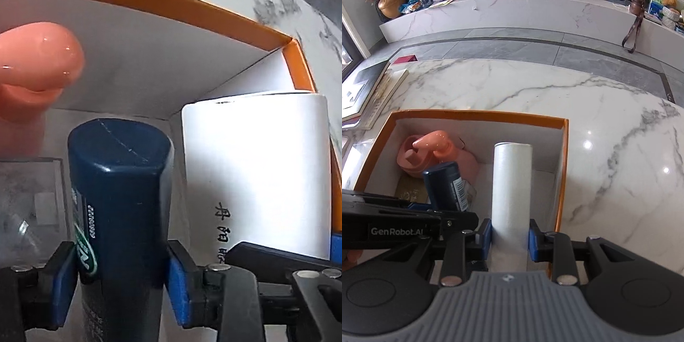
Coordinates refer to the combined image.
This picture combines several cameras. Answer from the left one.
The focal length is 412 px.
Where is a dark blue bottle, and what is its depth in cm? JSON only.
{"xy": [122, 203], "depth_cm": 10.3}
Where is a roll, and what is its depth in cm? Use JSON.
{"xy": [258, 171], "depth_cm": 14.5}
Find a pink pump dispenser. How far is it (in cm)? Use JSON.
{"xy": [23, 56], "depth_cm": 11.6}
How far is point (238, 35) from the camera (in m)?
0.18
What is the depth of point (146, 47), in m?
0.18
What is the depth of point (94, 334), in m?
0.13
